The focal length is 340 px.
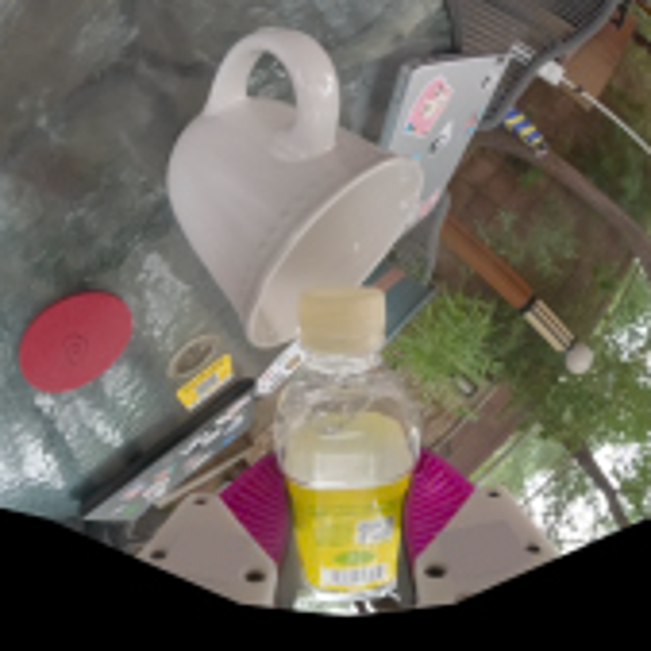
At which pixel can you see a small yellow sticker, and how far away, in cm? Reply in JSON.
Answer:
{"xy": [206, 371], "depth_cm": 37.3}

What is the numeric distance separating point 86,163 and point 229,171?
73 millimetres

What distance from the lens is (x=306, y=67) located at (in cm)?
8.4

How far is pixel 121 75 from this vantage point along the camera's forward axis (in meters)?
0.09

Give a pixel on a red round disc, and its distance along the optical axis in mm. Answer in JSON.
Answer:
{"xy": [75, 344], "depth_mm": 173}

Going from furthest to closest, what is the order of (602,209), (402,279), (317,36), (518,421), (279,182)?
(518,421), (602,209), (402,279), (317,36), (279,182)

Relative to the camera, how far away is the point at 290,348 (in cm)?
55.9

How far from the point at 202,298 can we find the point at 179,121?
158 millimetres

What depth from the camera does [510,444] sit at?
9.090 ft

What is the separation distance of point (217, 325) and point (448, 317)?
1.086 ft

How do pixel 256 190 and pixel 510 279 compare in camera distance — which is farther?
pixel 510 279

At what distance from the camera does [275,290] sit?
159mm

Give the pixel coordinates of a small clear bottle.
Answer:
(344,460)

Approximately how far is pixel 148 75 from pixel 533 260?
305.0 cm

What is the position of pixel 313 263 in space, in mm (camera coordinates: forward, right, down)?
(174, -6, -32)

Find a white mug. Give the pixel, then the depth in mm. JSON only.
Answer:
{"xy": [283, 186], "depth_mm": 106}

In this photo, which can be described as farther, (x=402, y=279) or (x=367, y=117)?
(x=402, y=279)

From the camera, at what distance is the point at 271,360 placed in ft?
1.72

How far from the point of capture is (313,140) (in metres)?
0.10

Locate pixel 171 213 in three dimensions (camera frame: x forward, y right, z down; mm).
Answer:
(175, -91, -64)

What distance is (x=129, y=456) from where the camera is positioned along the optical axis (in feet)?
1.19
